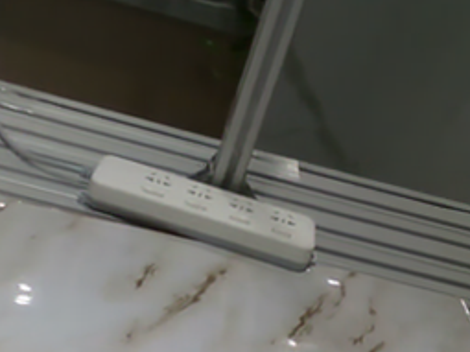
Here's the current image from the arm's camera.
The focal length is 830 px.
Physically, the white power strip is about 22.1 cm in length.
Measured from the camera, the white power strip is 78.4 cm away.
